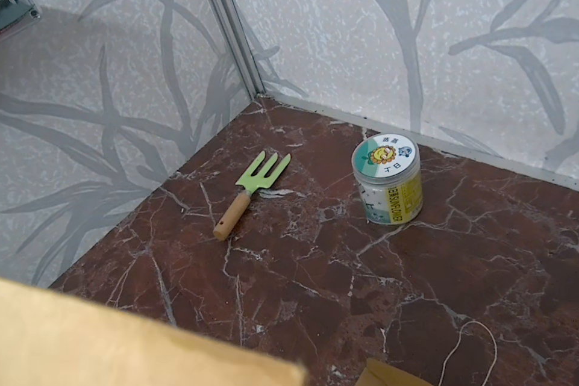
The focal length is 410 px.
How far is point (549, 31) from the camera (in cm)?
45.2
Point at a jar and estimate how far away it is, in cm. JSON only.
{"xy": [384, 159], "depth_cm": 50.9}
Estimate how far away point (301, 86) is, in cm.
81.5
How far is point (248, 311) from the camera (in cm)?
53.2
